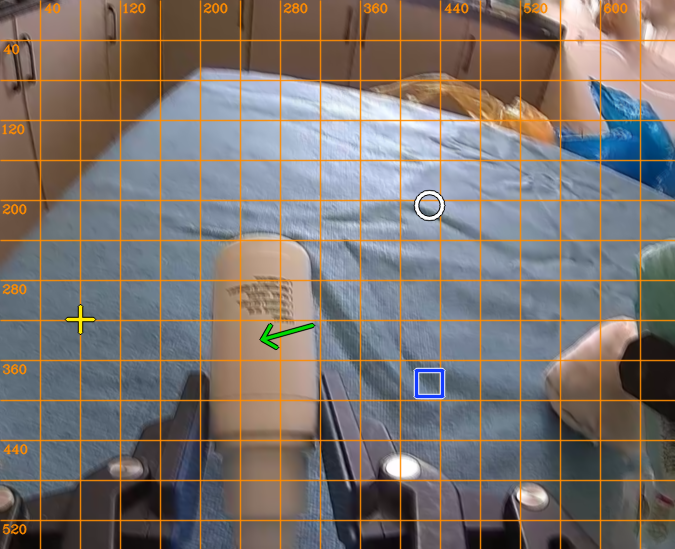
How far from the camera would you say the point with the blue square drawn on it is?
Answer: 18.5 centimetres.
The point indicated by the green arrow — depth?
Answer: 10.9 centimetres.
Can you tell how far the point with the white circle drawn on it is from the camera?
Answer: 29.5 centimetres.
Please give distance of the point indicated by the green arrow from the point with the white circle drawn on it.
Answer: 21.4 centimetres.
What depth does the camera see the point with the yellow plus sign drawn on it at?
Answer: 16.4 centimetres.
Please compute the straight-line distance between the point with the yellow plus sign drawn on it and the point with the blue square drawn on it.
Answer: 15.7 centimetres.
